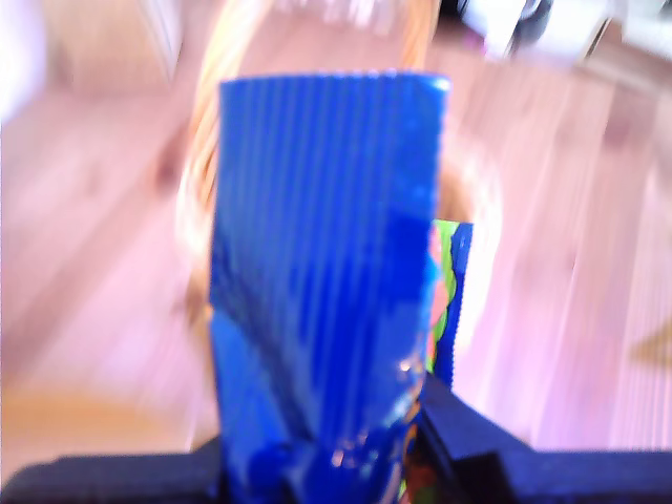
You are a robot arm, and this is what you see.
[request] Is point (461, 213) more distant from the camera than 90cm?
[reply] no
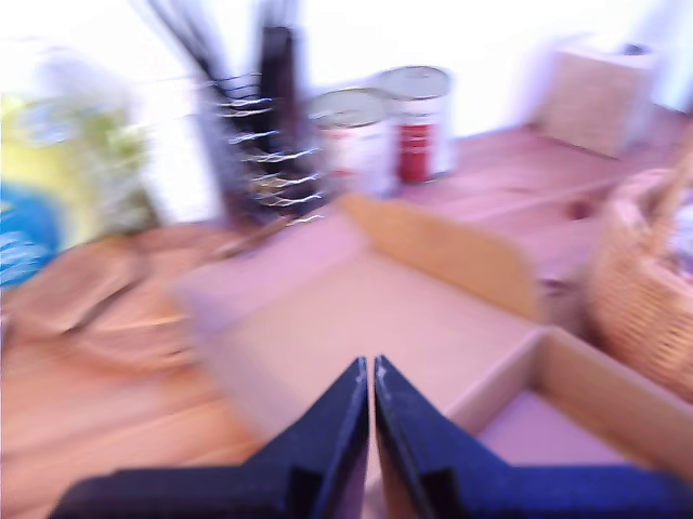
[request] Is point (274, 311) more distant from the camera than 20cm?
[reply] yes
